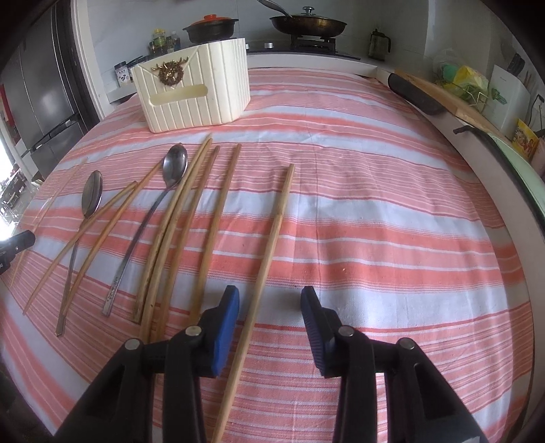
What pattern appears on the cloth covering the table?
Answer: Wavy stripes
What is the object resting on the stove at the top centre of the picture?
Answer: A lidded pan
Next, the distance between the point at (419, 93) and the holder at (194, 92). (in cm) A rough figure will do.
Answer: ~44 centimeters
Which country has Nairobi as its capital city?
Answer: Nairobi is the capital city of Kenya.
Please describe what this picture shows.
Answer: A black gripper reaches over a table with a striped cloth, on which thin wooden sticks, metal spoons and a white container are placed, with cookware visible in a kitchen behind.
